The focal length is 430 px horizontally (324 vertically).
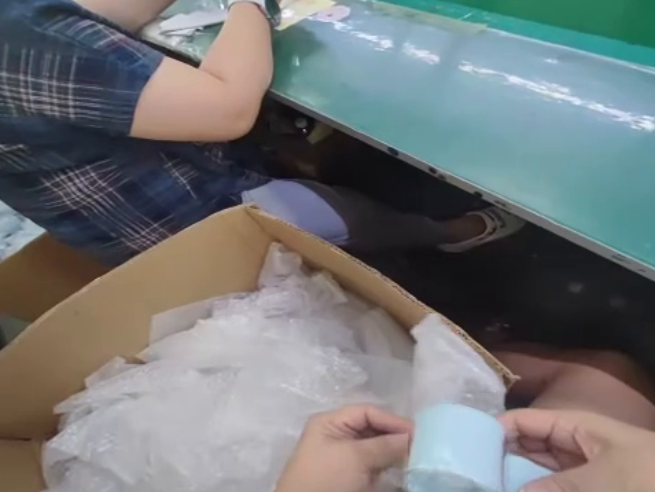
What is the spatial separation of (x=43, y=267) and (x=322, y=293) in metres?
0.693

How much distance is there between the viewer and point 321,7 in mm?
655

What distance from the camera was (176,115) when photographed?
0.490 m

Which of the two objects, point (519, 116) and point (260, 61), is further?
point (260, 61)

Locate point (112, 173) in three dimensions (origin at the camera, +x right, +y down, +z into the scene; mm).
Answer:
(-292, -129, 575)

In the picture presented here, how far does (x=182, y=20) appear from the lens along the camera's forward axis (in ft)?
2.278

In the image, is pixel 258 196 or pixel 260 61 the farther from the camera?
pixel 258 196

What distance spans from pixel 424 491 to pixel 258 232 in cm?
47.5

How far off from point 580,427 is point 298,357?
0.443 metres

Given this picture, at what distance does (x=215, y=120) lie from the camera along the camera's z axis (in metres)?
0.510

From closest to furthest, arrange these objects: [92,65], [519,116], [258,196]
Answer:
[92,65] < [519,116] < [258,196]

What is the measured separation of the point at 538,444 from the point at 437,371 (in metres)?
0.094

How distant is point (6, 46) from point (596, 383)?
0.756 m

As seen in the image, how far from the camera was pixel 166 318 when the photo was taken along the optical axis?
687 mm

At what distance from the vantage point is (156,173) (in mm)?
612

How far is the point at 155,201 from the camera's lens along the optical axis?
0.639 metres

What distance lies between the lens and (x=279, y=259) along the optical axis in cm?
68.3

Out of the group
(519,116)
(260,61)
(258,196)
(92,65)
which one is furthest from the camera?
(258,196)

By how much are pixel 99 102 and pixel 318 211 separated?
40.7 cm

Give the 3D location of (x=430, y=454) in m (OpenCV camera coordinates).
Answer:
(0.061, 0.164, 0.257)

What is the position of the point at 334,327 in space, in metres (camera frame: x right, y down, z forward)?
(0.010, 0.178, 0.711)

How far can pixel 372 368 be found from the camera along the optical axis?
0.666m

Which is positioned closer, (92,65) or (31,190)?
(92,65)
